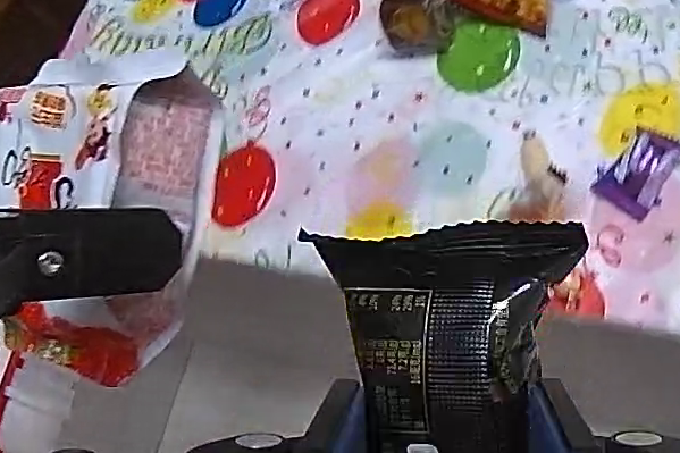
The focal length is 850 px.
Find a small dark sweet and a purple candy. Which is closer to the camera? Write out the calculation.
Small dark sweet: at (416, 21), depth ≈ 43.0 cm
Purple candy: at (639, 168), depth ≈ 37.5 cm
Comparison: 37.5 < 43.0
Answer: purple candy
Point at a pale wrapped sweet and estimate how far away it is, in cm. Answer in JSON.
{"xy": [539, 182], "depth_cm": 38.6}
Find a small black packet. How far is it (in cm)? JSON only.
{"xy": [450, 350], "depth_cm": 12.5}
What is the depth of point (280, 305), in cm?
31.3
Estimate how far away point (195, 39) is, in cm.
52.0
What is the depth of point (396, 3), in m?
0.43
